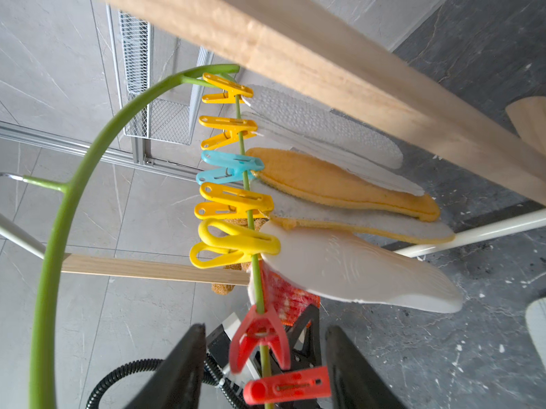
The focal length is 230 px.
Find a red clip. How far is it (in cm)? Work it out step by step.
Position in the image: (260, 330)
Opposite edges: (232, 340), (286, 336)
Apparent span = √((286 − 232)² + (340 − 336)²) = 54 px
Actual span ≈ 3.3 cm
Distance = focal length × actual span / apparent span = 230 × 3.3 / 54 = 14.1 cm
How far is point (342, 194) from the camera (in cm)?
22.2
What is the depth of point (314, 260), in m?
0.183
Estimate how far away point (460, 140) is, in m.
0.093
